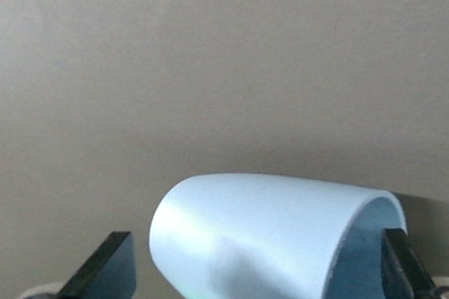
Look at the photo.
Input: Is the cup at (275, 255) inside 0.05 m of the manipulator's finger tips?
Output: yes
